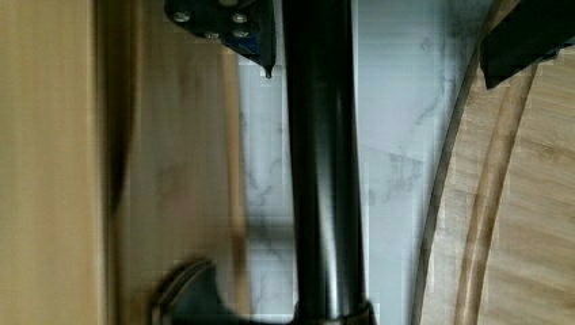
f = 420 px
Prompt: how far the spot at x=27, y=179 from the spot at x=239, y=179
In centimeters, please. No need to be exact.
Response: 12

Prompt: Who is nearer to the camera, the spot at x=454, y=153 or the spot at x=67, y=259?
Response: spot at x=67, y=259

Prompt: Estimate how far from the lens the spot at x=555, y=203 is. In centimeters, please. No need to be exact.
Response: 19

